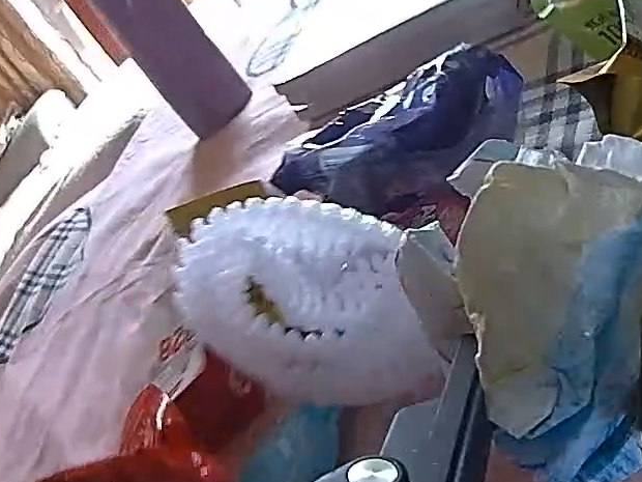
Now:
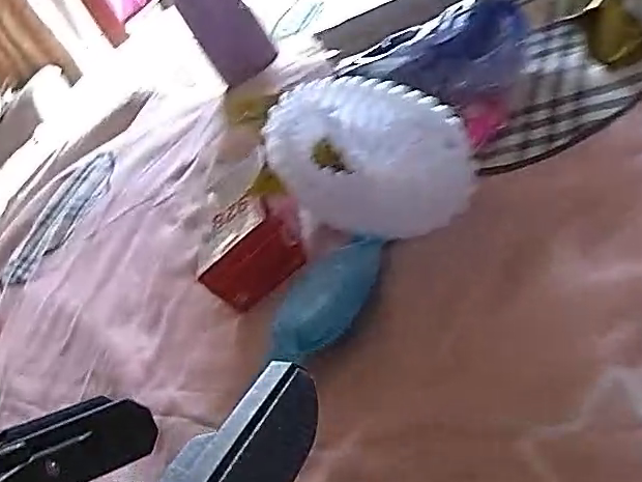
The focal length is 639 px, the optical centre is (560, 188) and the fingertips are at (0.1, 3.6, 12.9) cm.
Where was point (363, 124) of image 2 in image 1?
[302, 260]
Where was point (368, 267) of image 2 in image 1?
[322, 450]
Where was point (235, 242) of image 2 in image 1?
[180, 387]
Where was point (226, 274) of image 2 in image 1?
[176, 420]
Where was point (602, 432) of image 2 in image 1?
out of view
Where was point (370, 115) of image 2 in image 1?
[309, 247]
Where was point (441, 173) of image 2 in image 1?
[404, 334]
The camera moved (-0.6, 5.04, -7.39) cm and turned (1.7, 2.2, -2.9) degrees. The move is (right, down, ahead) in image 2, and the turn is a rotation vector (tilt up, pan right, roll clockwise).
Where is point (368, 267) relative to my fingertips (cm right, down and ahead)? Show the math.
Match in image 1: (322, 450)
Lens distortion: too large to triangulate
Depth by eye ≈ 24.6 cm
Right of the camera ≈ -7.7 cm
Down from the camera ≈ 3.2 cm
Offset = (right, down, depth) − fingertips = (-7.7, 3.2, 24.6) − (0.1, 3.6, 12.9) = (-7.8, -0.4, 11.7) cm
If I closed now, would that point be between the fingertips? no
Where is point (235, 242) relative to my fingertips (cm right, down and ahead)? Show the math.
Match in image 1: (180, 387)
Lens distortion: too large to triangulate
Depth by eye ≈ 26.6 cm
Right of the camera ≈ -15.0 cm
Down from the camera ≈ 2.4 cm
Offset = (right, down, depth) − fingertips = (-15.0, 2.4, 26.6) − (0.1, 3.6, 12.9) = (-15.1, -1.2, 13.7) cm
If I closed now, would that point be between the fingertips? no
